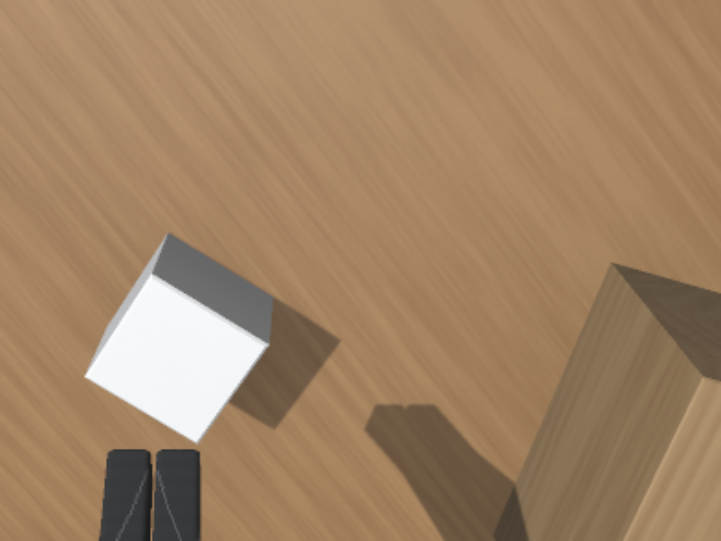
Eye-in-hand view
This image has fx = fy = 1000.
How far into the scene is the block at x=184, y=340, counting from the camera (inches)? 6.9
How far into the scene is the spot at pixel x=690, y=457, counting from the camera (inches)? 6.3
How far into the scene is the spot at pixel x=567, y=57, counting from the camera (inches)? 7.2
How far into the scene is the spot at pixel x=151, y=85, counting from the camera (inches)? 7.1
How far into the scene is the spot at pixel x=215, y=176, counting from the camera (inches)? 7.4
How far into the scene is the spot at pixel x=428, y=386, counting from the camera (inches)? 8.1
